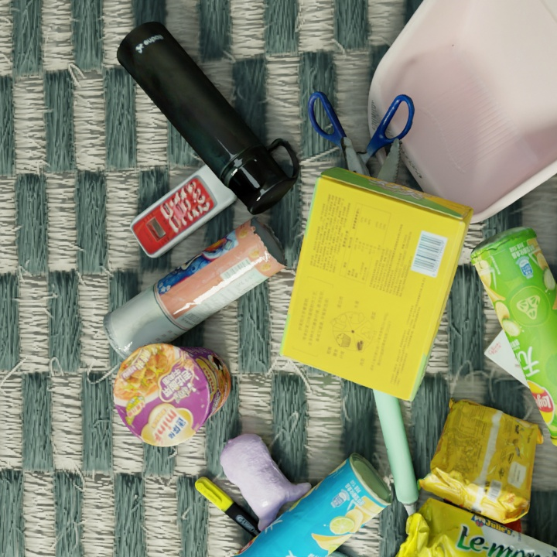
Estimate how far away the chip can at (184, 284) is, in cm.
81.7
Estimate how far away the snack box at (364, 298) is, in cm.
74.9
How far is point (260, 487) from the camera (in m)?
0.803
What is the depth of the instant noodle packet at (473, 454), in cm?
73.6
